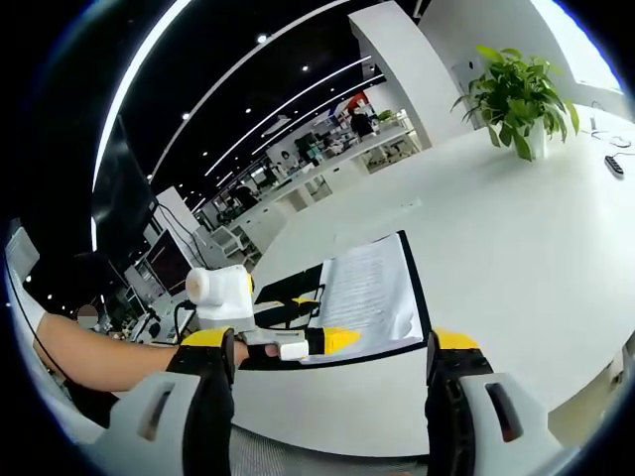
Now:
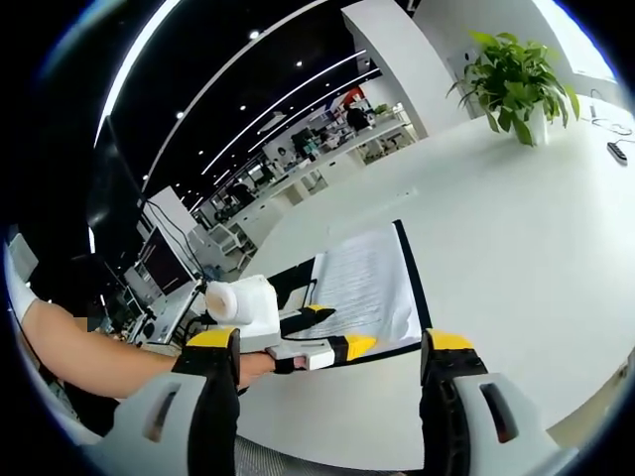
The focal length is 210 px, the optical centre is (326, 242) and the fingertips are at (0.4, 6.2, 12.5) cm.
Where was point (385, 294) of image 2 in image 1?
[389, 298]
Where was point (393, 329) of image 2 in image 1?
[396, 330]
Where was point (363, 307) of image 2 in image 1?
[369, 310]
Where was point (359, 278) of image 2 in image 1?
[365, 283]
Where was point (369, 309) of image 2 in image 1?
[374, 312]
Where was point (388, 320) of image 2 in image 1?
[391, 322]
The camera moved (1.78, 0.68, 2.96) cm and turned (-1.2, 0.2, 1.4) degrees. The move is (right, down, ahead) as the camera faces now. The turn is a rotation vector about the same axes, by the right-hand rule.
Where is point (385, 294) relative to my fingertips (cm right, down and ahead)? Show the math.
Match in image 1: (389, 298)
Lens distortion: small
With the camera's turn undone = (389, 298) rotated by (1.2, -0.2, -1.4) degrees = (389, 292)
Shift in x = 389 − 385 = 4 px, too small to triangulate
Depth by eye ≈ 30.8 cm
Right of the camera ≈ 9.1 cm
Down from the camera ≈ 7.9 cm
Offset = (right, down, depth) − fingertips = (9.1, 7.9, 30.8) − (0.4, 6.2, 12.5) = (8.7, 1.7, 18.3) cm
Between the fingers? no
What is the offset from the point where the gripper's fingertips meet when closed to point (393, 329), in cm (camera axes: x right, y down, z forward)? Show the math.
Match in image 1: (396, 330)
Lens distortion: small
With the camera's turn undone = (396, 330) rotated by (1.2, -0.2, -1.4) degrees = (397, 323)
Shift in y = 323 − 329 = -6 px, too small to triangulate
Depth by eye ≈ 24.4 cm
Right of the camera ≈ 8.6 cm
Down from the camera ≈ 11.2 cm
Offset = (right, down, depth) − fingertips = (8.6, 11.2, 24.4) − (0.4, 6.2, 12.5) = (8.2, 5.0, 11.9) cm
Between the fingers? no
